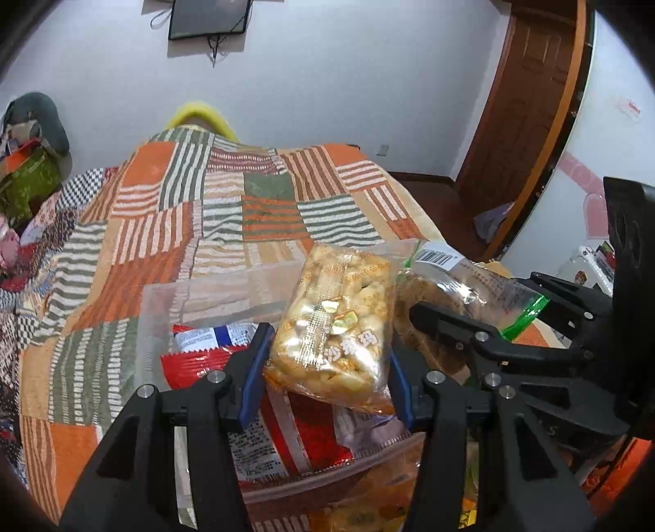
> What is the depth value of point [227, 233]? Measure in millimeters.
roughly 402 millimeters
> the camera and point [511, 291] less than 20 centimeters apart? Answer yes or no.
yes
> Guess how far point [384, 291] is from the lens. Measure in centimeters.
roughly 11.0 centimeters
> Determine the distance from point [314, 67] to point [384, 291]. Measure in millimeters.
roughly 1500 millimeters
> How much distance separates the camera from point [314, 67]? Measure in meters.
roughly 1.096 meters
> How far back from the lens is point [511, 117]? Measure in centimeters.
roughly 128.4 centimeters
